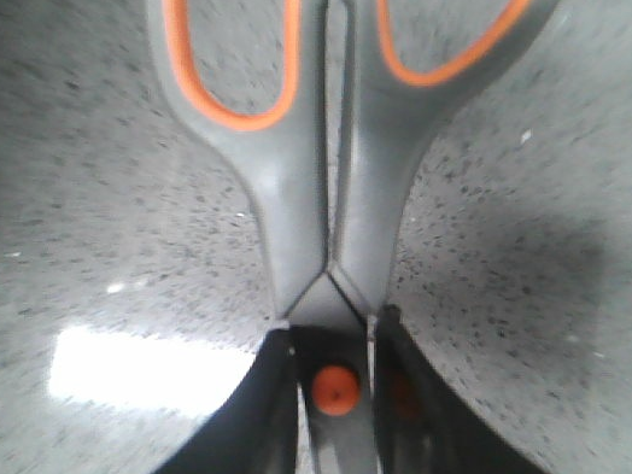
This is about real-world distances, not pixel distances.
The segment joining the point at x=585, y=173 and the point at x=205, y=455 has a length of 222 mm.
The distance of the point at x=70, y=138 from the point at x=519, y=46 is about 199 mm.
From where the picture was taken, the point at x=519, y=46 is about 110 mm away.
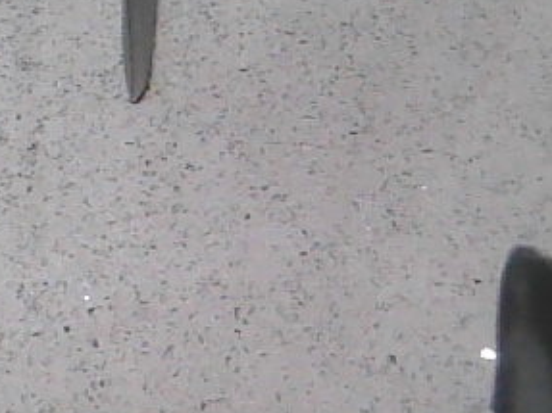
The segment joining the point at x=491, y=339 and the point at x=100, y=171 has a length of 143 mm.
The distance of the point at x=283, y=235 from the point at x=222, y=35 is about 94 mm.
From where the picture was taken, the point at x=100, y=171 is about 334 mm away.
